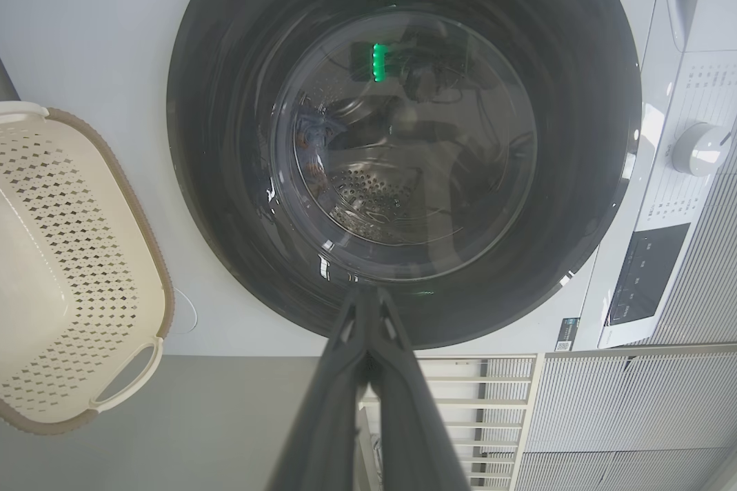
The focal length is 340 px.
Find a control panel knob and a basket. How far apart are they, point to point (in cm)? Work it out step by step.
Control panel knob: pixel (700, 153), depth ≈ 36.2 cm
Basket: pixel (54, 287), depth ≈ 42.9 cm
Offset in the image plane ≈ 80.6 cm
Depth offset = 42.9 − 36.2 = 6.7 cm
Distance = √(offset in the image plane² + depth offset²) = √(80.6² + 6.7²) = 80.9 cm
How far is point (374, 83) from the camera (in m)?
0.359
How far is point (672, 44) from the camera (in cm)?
32.4
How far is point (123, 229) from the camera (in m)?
0.416
